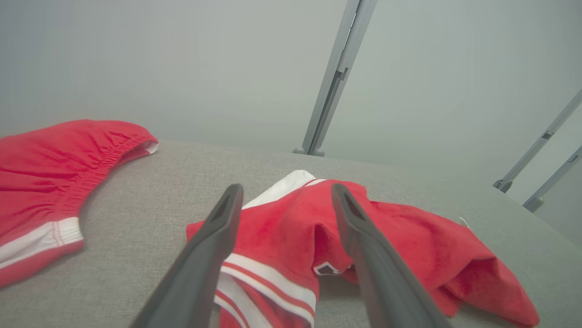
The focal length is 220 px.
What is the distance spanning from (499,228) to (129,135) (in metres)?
0.614

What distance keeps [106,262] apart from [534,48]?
45.23 inches

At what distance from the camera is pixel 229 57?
0.531 metres

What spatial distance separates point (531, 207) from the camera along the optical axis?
0.958 metres

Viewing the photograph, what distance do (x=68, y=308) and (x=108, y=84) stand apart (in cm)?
55.2

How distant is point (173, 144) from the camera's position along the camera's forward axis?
14.02 inches

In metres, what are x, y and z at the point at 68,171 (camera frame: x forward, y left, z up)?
(0.223, 0.233, 0.005)

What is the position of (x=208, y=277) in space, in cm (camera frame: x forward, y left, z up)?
(6.7, 2.5, -3.1)

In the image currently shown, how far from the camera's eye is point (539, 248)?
0.368 meters

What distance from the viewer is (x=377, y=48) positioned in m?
0.590

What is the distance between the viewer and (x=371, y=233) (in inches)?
2.99

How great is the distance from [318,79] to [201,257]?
2.031 ft

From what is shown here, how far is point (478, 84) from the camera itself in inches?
27.65

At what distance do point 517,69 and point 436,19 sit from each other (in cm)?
39.0

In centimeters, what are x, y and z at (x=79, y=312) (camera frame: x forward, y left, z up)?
(14.4, 14.5, -9.3)

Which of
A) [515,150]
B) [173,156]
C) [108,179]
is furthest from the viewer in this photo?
[515,150]

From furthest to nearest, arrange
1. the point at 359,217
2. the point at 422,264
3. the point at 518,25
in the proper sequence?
the point at 518,25 > the point at 422,264 > the point at 359,217

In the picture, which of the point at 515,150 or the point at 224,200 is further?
the point at 515,150

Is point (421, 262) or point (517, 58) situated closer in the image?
point (421, 262)

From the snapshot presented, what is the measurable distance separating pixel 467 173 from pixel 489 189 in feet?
1.604

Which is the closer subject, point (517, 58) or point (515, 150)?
point (517, 58)

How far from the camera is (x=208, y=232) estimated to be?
0.077 m

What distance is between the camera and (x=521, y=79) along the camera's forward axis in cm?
71.7
